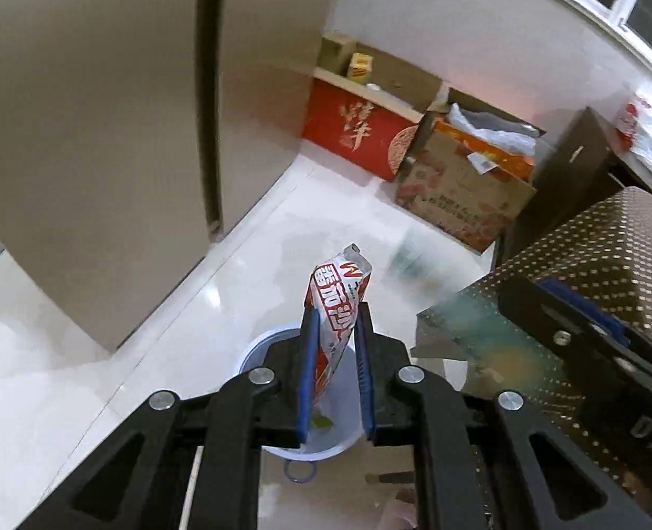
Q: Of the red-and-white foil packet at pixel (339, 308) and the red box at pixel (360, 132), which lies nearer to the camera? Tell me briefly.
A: Closer: the red-and-white foil packet
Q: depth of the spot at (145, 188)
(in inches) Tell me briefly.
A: Roughly 19.8 in from the viewpoint.
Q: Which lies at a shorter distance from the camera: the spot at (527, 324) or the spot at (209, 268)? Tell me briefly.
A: The closer one is the spot at (527, 324).
